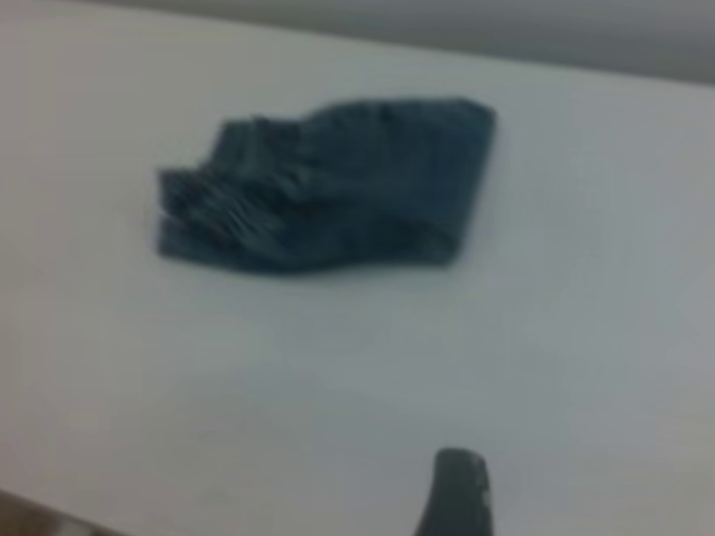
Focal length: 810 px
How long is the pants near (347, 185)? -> About 28.3 centimetres.
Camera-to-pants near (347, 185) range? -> About 70.1 centimetres.
